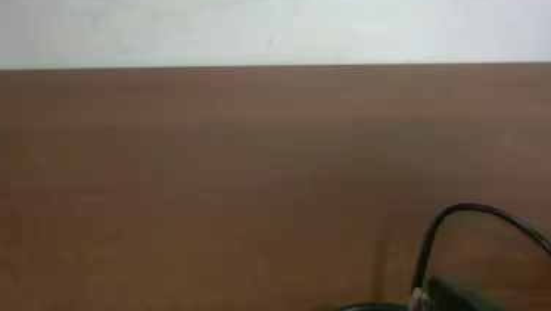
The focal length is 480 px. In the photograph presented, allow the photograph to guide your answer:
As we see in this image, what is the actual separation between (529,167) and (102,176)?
1.272 feet

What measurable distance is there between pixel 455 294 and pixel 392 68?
592 mm

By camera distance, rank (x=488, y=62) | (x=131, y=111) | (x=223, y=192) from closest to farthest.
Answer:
(x=223, y=192)
(x=131, y=111)
(x=488, y=62)

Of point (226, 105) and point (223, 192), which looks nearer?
point (223, 192)

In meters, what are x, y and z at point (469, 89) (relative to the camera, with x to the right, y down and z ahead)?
(0.231, -0.082, 0.618)

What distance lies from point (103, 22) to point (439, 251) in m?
0.443

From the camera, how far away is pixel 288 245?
1.165ft

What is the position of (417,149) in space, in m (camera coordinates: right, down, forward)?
(0.133, -0.006, 0.485)

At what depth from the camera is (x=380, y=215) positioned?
39.5cm

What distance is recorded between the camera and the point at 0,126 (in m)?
0.448

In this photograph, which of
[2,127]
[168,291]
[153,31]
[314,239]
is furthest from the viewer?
[153,31]

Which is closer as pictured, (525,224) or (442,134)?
(525,224)

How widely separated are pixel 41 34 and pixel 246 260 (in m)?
0.406

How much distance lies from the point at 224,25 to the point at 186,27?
0.048 metres

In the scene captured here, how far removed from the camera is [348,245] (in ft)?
1.190

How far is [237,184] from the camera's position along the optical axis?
410 millimetres

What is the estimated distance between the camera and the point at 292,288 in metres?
0.323

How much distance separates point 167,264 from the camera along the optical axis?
1.067ft

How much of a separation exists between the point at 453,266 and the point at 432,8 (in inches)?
15.38

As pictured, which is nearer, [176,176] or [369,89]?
[176,176]

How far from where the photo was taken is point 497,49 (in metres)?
0.687

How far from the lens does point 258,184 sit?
1.355ft

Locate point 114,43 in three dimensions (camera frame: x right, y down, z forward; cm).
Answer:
(-20.3, -14.1, 57.4)
